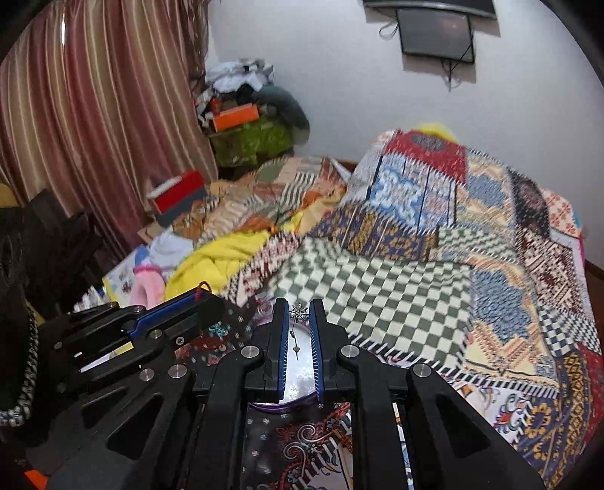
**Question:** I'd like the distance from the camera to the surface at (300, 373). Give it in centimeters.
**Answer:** approx. 20.5 cm

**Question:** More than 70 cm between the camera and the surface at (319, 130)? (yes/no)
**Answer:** yes

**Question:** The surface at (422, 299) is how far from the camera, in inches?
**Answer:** approx. 9.3 in

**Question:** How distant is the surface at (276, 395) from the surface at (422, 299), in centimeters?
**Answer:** approx. 22.9 cm

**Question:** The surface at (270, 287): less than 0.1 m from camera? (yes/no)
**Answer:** no

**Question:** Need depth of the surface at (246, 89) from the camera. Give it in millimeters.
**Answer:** approx. 1172 mm

